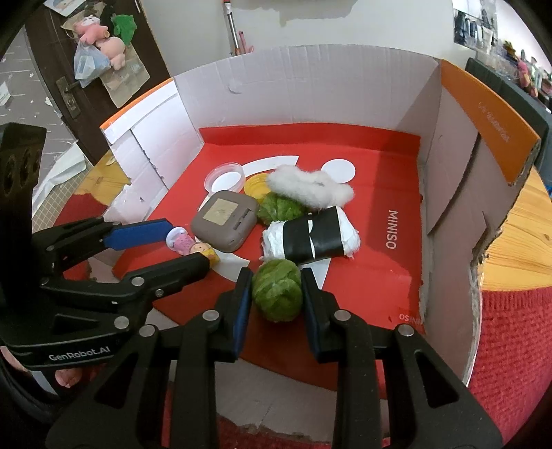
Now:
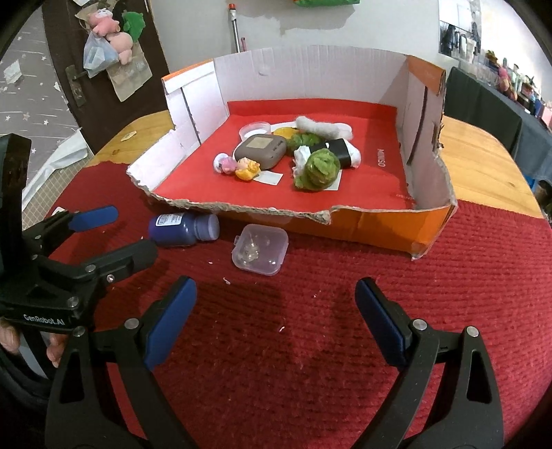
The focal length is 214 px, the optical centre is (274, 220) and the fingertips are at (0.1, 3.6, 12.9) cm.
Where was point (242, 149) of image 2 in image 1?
[198, 221]
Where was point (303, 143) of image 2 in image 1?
[277, 215]
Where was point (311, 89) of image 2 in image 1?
[300, 110]
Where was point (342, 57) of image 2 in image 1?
[341, 61]
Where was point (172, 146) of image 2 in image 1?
[131, 204]
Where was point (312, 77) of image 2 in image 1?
[300, 93]
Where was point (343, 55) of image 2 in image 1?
[344, 58]
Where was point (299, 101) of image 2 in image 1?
[285, 128]
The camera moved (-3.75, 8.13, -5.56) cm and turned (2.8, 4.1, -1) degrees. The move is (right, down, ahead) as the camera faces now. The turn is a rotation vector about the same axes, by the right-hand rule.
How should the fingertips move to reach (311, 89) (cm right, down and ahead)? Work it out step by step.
Match in image 1: (300, 110)
Lens distortion: too large to triangulate
Depth ≈ 25.0 cm
Right of the camera ≈ 5.1 cm
Down from the camera ≈ -17.9 cm
Offset = (right, down, depth) − fingertips = (5.1, -17.9, 25.0) − (0.1, 3.6, 12.9) = (5.0, -21.5, 12.1) cm
Would the fingertips close on that exact spot? no
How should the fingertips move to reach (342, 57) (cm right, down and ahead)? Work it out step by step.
Match in image 1: (341, 61)
Lens distortion: too large to triangulate
Depth ≈ 20.1 cm
Right of the camera ≈ 8.5 cm
Down from the camera ≈ -20.6 cm
Offset = (right, down, depth) − fingertips = (8.5, -20.6, 20.1) − (0.1, 3.6, 12.9) = (8.4, -24.2, 7.2) cm
Would the fingertips close on that exact spot? no
